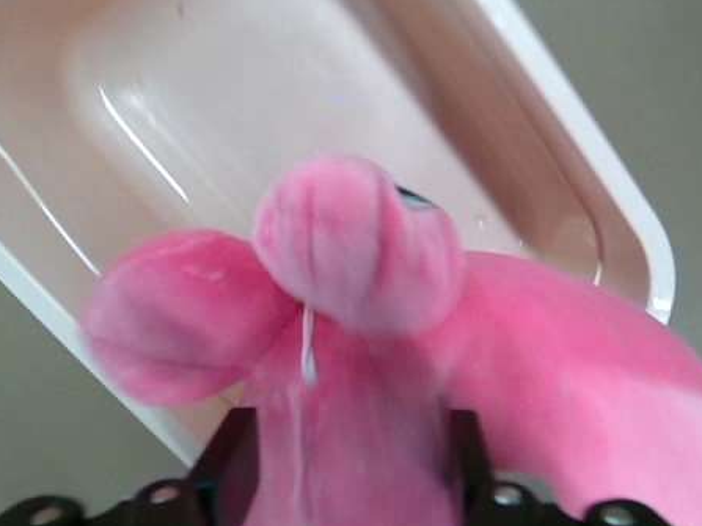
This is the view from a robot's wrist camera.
**If I'm looking through this camera, how far away is the toy @ 365,365? Measure in mm. Leave out the unit.**
167

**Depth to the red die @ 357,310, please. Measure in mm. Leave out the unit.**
Not in the image.

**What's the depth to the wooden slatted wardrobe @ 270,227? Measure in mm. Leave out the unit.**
No wooden slatted wardrobe visible.

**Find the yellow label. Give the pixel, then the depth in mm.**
Can't see any yellow label.

**how about the box @ 82,51, is it farther than 600 millimetres from the camera**
No.

